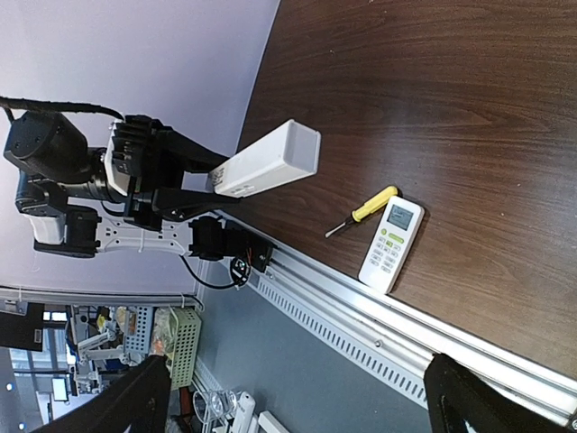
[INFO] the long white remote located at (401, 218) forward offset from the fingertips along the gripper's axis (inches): 12.2
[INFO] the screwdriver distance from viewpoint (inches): 17.4
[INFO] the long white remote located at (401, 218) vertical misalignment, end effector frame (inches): 3.2 down
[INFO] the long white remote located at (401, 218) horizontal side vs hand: right
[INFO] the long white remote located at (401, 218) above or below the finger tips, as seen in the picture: above
